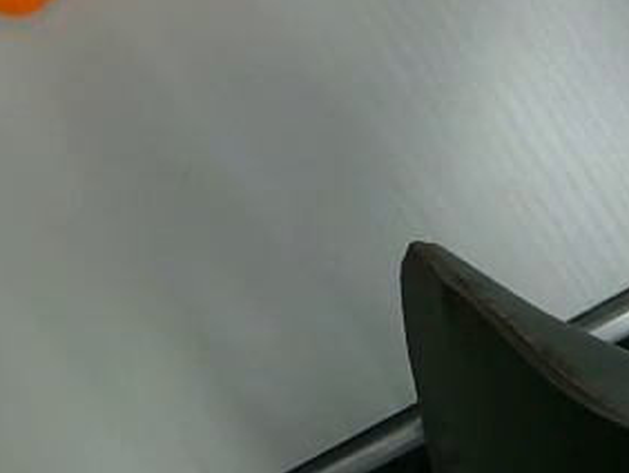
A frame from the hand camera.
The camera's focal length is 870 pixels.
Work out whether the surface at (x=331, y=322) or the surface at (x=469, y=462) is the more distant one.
the surface at (x=331, y=322)

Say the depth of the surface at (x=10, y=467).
about 38.7 cm

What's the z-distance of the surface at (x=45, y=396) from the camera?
about 37.4 cm

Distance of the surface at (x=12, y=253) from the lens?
about 35.6 cm

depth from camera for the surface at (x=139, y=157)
about 33.8 cm

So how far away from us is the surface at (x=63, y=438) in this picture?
about 37.9 cm

